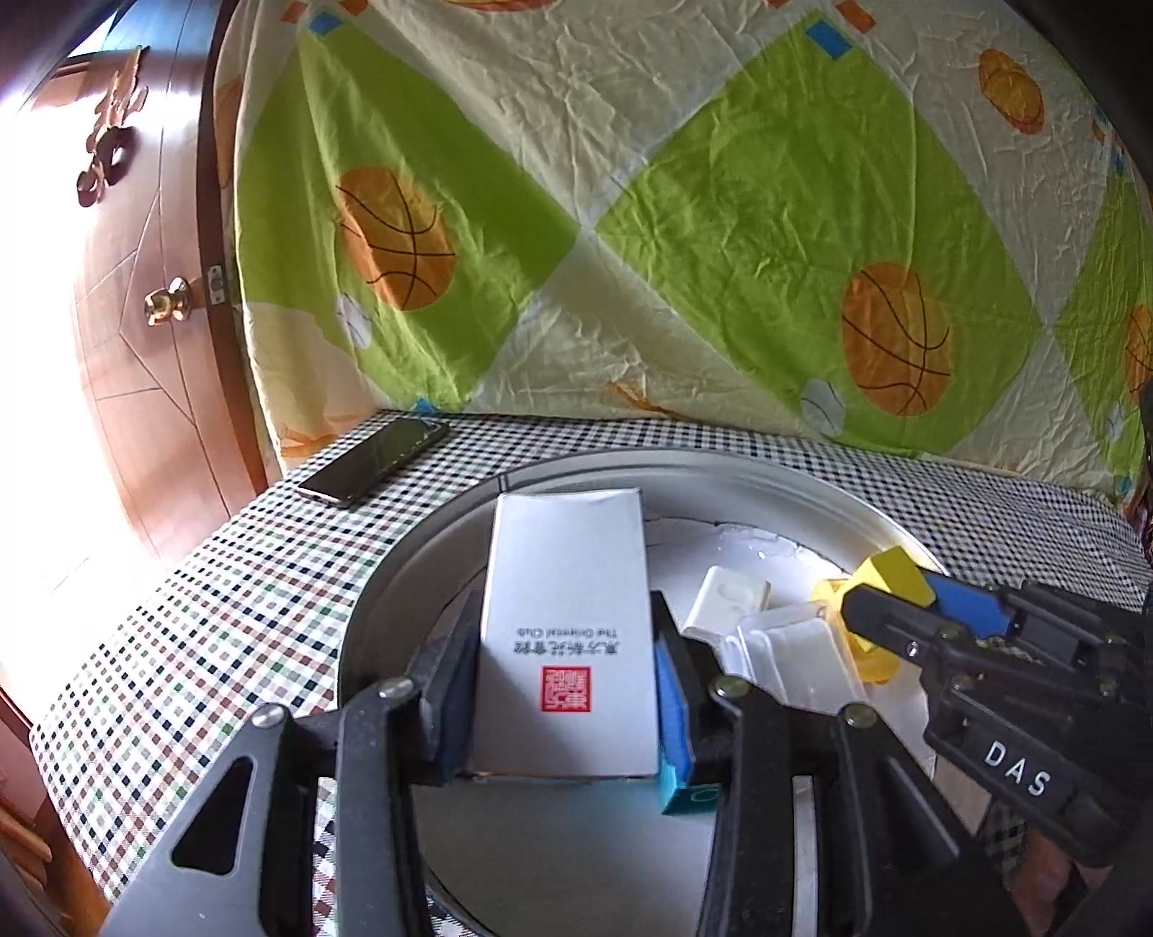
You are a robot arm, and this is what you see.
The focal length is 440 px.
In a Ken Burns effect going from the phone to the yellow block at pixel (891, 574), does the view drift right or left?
right
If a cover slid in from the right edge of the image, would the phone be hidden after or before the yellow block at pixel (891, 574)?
after
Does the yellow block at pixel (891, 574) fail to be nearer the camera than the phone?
no
